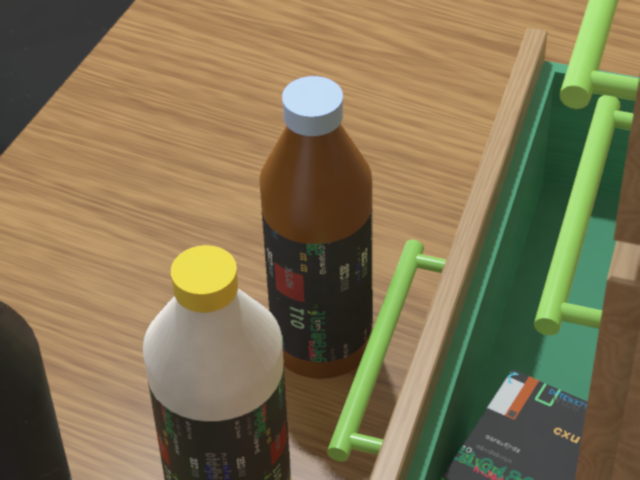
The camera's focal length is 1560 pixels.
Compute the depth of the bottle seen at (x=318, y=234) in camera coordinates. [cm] 80.3 centimeters
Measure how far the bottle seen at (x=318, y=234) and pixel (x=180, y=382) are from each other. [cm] 12.0 centimeters
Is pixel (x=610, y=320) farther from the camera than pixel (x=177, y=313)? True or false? false
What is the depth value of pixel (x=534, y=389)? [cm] 77.6 centimeters
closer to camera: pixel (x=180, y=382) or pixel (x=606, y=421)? pixel (x=606, y=421)
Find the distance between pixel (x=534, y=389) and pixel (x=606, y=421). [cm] 30.8 centimeters
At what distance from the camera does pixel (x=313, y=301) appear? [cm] 84.0 centimeters
